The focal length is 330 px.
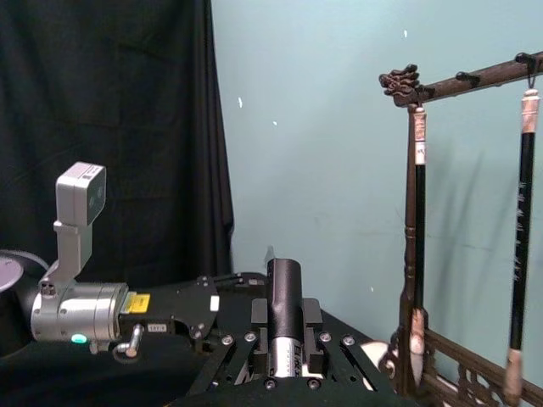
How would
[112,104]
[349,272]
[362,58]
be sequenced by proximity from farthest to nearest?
[112,104], [349,272], [362,58]

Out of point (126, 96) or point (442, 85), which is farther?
point (126, 96)

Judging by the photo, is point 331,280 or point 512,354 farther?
point 331,280

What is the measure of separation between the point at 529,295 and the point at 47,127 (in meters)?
0.88

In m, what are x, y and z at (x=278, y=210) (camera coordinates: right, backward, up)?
(0.014, -0.736, -0.013)

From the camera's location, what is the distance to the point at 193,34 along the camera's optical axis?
2.825 ft

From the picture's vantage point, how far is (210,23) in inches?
34.29

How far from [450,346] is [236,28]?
0.80m

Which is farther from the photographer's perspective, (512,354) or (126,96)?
(126,96)

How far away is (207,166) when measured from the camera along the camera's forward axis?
2.864ft

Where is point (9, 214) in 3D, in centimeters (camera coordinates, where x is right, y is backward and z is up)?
(-55.1, -69.2, -2.0)

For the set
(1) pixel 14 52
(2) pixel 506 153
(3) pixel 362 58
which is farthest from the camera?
(1) pixel 14 52

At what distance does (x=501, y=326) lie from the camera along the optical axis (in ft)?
1.24

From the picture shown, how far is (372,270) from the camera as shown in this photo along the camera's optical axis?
529mm

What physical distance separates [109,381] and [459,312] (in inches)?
17.39

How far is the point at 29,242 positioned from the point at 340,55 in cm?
74.4

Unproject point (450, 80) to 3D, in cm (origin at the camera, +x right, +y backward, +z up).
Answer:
(15.1, -28.0, 10.6)

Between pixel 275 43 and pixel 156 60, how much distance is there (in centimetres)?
32.5

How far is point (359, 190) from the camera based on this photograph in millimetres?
534

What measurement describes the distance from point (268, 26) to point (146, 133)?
15.36 inches

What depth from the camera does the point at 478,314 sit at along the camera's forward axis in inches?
15.68

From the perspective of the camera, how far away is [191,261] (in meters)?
0.96

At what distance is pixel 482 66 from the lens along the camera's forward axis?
14.66 inches
